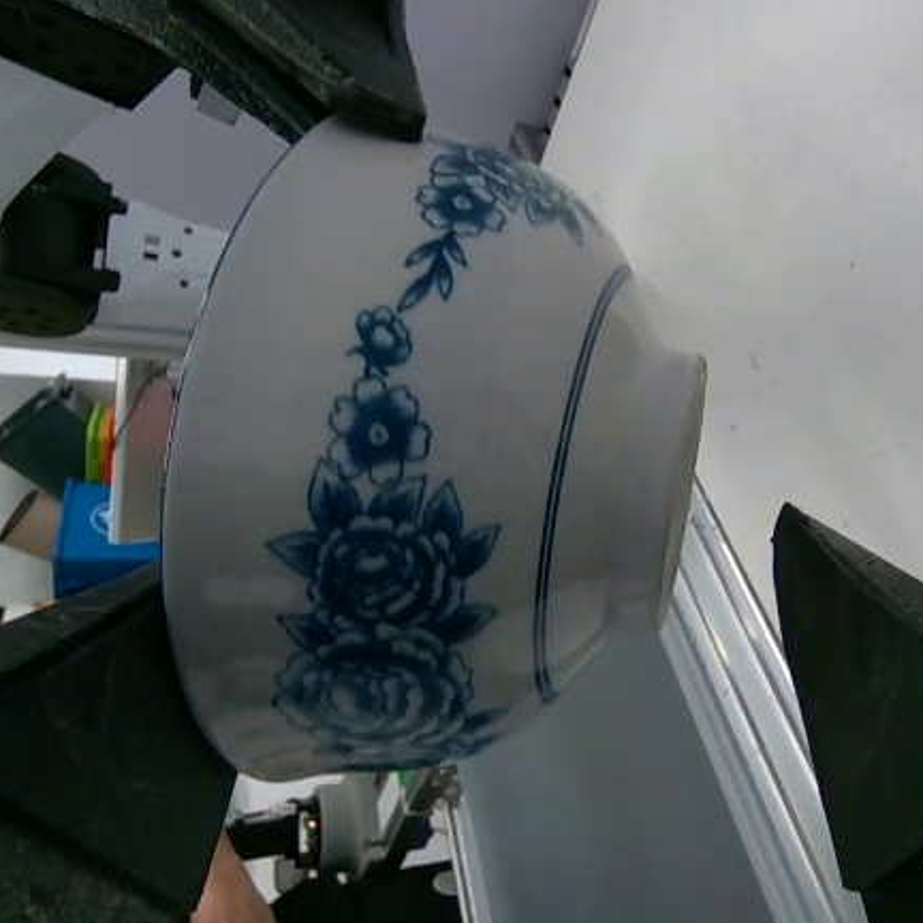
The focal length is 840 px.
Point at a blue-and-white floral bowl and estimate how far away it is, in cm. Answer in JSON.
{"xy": [436, 426], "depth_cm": 10.2}
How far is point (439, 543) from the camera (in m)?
0.10
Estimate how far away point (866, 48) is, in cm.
41.0
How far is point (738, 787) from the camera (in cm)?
45.3
